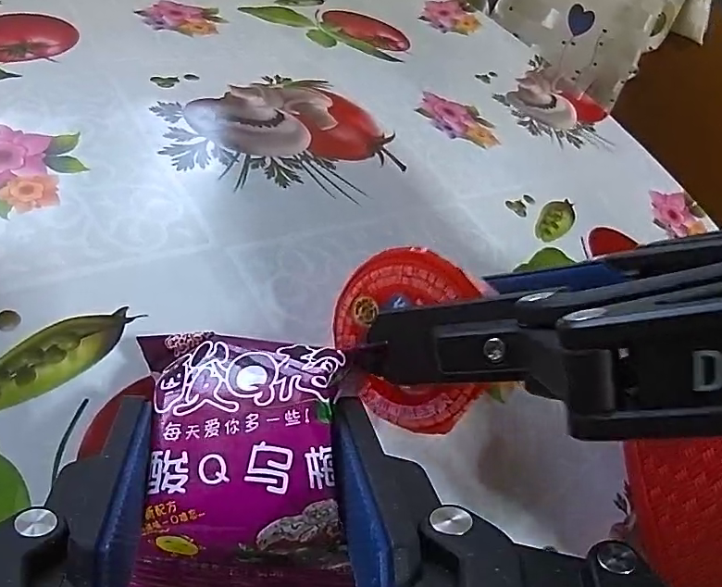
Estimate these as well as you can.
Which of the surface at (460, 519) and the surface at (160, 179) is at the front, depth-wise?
the surface at (460, 519)
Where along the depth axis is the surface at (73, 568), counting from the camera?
roughly 64 mm
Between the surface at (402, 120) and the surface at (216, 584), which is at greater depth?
the surface at (402, 120)
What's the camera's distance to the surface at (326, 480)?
roughly 98 mm
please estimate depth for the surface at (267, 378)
roughly 108 mm
